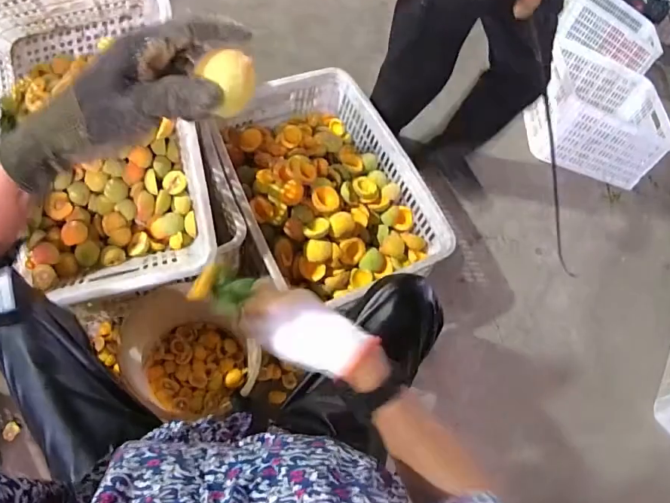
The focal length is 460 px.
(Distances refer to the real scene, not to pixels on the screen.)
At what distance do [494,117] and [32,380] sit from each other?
1199mm

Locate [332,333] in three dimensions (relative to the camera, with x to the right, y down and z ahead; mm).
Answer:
(-1, 78, 437)

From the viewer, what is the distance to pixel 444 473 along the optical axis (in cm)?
41.8

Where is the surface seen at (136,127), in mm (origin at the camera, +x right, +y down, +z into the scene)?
(-119, -74, 254)

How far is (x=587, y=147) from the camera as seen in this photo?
148.0 centimetres

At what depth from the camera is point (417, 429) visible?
16.64 inches

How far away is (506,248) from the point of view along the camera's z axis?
1325 millimetres

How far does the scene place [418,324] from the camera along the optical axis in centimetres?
63.5

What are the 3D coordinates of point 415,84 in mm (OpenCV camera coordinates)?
(193, -380, 1011)

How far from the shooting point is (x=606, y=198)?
63.21 inches

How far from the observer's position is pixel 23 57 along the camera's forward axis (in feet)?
2.497

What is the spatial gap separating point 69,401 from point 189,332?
472 mm

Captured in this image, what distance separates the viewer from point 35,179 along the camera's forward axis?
25.4 cm

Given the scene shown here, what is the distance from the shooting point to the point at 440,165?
4.453ft
